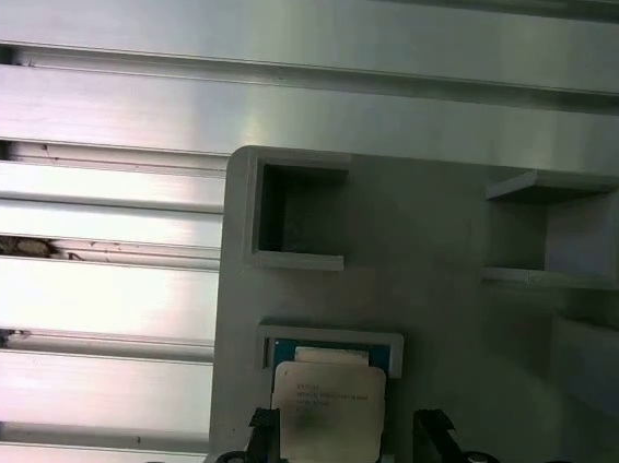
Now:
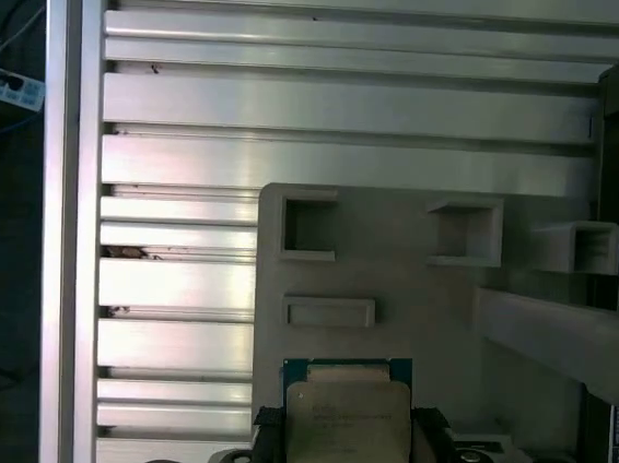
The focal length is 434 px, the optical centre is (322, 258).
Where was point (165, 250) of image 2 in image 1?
[87, 246]
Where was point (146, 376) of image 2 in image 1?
[51, 435]
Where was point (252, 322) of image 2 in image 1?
[211, 361]
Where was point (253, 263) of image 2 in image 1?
[216, 270]
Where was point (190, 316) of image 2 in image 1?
[121, 347]
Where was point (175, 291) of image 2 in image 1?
[98, 308]
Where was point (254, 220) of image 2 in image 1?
[219, 203]
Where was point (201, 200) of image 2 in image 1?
[143, 171]
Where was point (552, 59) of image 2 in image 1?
out of view
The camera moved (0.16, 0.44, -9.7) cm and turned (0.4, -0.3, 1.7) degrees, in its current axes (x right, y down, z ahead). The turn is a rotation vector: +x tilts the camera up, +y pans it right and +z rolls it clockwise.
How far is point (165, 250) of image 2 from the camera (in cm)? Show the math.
Match in image 1: (87, 246)
Lens distortion: small
Corrected for the turn = (87, 246) rotated by (-0.4, 0.3, -1.7) degrees = (90, 256)
Parallax in x = 90 − 165 = -75 px
Pixels from centre = 90 − 322 = -232 px
Depth = (focal length × move right − pixels from centre × move ahead) / parallax = (434 × 0.16 − (-232) × (-9.7)) / (-75) = (69.44 − 2250.4) / (-75) = -2180.96 / (-75) = 29.1 cm
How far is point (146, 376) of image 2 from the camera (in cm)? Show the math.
Match in image 1: (51, 435)
Lens distortion: small
Corrected for the turn = (51, 435) rotated by (-0.4, 0.3, -1.7) degrees = (59, 446)
Parallax in x = 59 − 146 = -87 px
Pixels from centre = 59 − 322 = -263 px
Depth = (focal length × move right − pixels from centre × move ahead) / parallax = (434 × 0.16 − (-263) × (-9.7)) / (-87) = (69.44 − 2551.1) / (-87) = -2481.66 / (-87) = 28.5 cm
